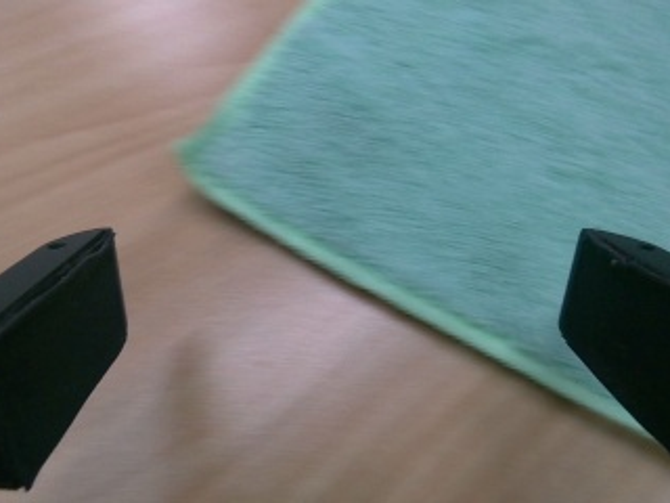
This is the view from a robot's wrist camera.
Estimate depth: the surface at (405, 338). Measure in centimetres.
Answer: 12 centimetres.
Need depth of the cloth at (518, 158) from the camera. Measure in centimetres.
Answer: Looks like 15 centimetres.
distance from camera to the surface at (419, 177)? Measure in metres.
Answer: I'd say 0.15 metres.
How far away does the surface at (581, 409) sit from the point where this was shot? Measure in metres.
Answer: I'd estimate 0.12 metres.
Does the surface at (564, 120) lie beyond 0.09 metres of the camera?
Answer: yes
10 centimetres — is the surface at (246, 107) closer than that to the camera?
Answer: no
